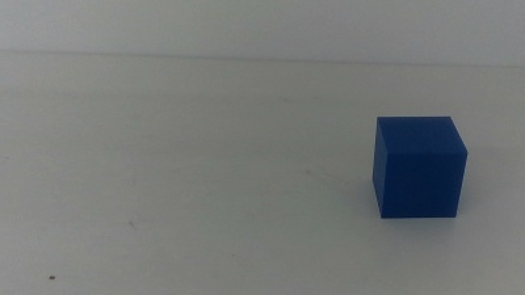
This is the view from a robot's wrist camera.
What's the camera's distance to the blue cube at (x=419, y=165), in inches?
I'd estimate 14.8 in.
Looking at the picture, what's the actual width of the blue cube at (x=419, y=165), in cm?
Somewhere near 6.2 cm.
